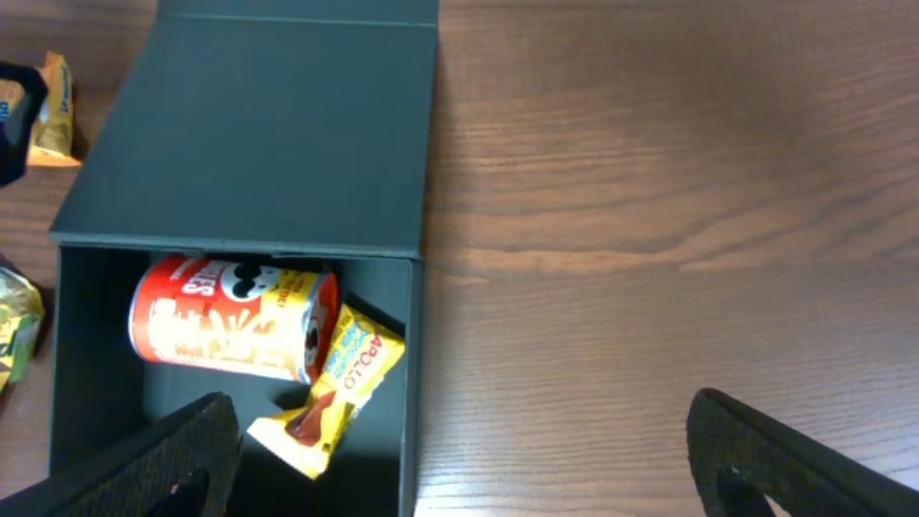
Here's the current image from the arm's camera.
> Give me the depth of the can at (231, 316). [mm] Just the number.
261
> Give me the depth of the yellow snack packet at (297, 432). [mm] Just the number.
300
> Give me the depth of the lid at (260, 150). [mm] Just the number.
279
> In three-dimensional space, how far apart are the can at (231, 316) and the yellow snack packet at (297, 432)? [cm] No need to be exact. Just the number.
9
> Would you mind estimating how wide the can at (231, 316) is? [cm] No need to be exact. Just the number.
6
